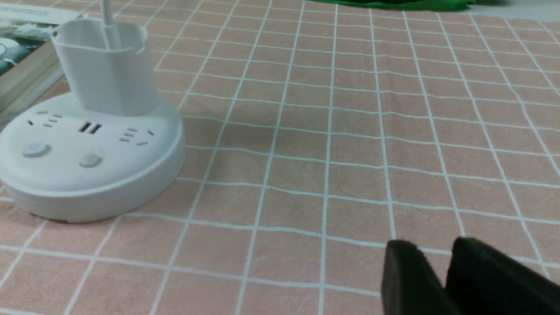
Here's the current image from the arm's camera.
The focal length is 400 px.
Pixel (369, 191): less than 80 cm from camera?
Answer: yep
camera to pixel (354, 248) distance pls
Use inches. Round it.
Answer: approx. 11 in
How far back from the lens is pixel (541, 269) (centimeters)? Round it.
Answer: approx. 27 cm
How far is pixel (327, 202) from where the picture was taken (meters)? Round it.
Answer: approx. 0.30 m
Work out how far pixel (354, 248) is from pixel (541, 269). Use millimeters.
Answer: approx. 125 mm
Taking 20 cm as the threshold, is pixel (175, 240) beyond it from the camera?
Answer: yep
